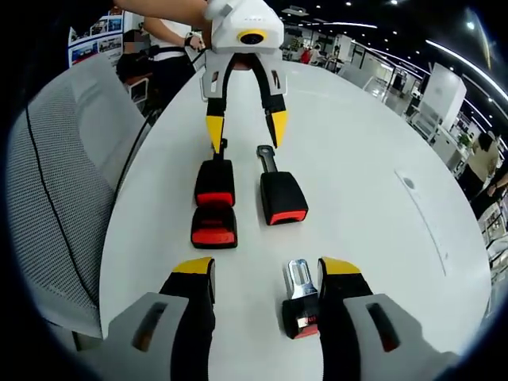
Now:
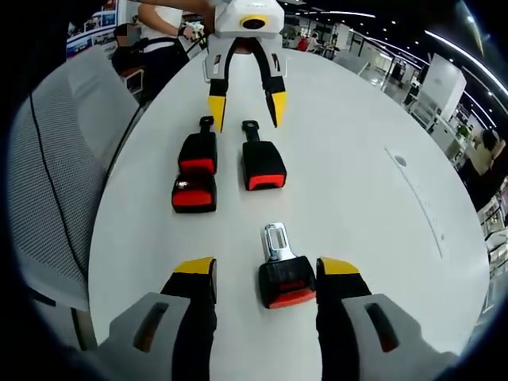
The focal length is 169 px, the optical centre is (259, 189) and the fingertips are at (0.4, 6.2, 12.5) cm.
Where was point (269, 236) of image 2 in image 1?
[291, 272]
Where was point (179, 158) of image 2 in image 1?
[195, 189]
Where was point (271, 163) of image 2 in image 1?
[291, 197]
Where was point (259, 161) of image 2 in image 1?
[279, 194]
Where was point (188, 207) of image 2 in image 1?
[209, 245]
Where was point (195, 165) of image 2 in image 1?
[213, 198]
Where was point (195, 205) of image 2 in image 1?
[217, 243]
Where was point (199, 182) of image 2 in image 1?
[220, 218]
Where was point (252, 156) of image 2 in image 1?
[272, 189]
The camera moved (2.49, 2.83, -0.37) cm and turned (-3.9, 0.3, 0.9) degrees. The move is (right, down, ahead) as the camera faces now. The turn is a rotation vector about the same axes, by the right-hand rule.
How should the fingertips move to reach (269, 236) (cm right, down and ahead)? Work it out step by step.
Same point in image 1: (291, 272)
Lens distortion: too large to triangulate
Depth ≈ 17.7 cm
Right of the camera ≈ 1.1 cm
Down from the camera ≈ 5.1 cm
Offset = (right, down, depth) − fingertips = (1.1, 5.1, 17.7) − (0.4, 6.2, 12.5) = (0.7, -1.1, 5.2) cm
Between the fingers? no
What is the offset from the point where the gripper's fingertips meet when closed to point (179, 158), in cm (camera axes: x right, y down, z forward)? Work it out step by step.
Same point in image 1: (195, 189)
Lens distortion: too large to triangulate
Depth ≈ 19.6 cm
Right of the camera ≈ -10.2 cm
Down from the camera ≈ -3.9 cm
Offset = (right, down, depth) − fingertips = (-10.2, -3.9, 19.6) − (0.4, 6.2, 12.5) = (-10.6, -10.1, 7.1) cm
Between the fingers? no
